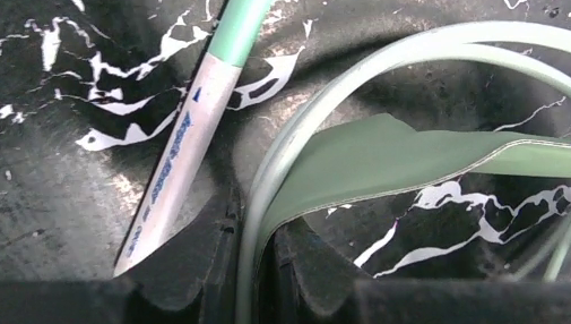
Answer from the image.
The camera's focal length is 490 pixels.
Q1. Distance of pixel (380, 92) from the lens?
A1. 0.180 m, roughly.

Q2. Give me the depth of pixel (562, 205).
A2. Approximately 0.226 m.

Q3. Can you tell how far pixel (59, 193) is from the camera?
A3. Its depth is about 0.163 m.

